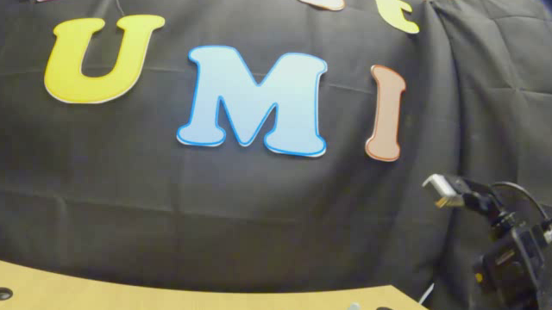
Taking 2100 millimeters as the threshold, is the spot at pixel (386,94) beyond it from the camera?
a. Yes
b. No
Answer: b.
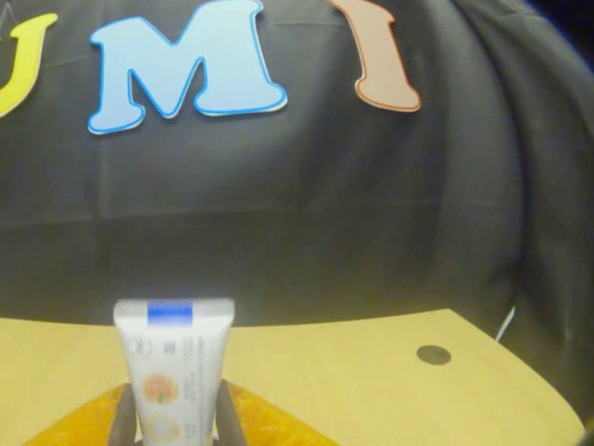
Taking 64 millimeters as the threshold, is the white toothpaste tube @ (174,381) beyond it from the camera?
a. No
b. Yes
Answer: b.
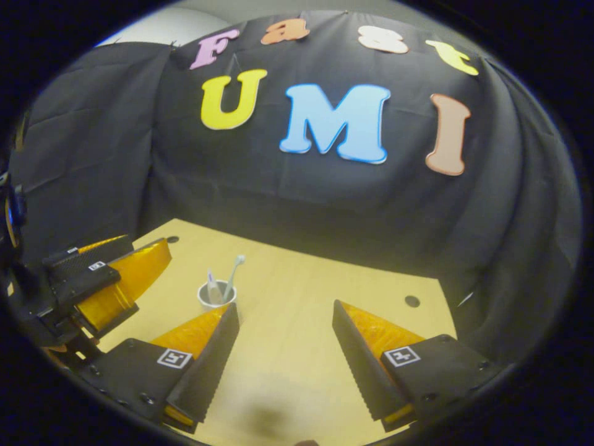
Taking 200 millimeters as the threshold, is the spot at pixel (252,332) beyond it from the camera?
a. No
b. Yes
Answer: b.
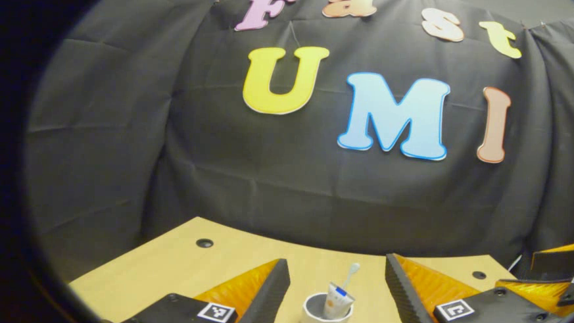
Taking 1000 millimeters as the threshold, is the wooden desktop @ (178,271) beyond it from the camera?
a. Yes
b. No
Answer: b.
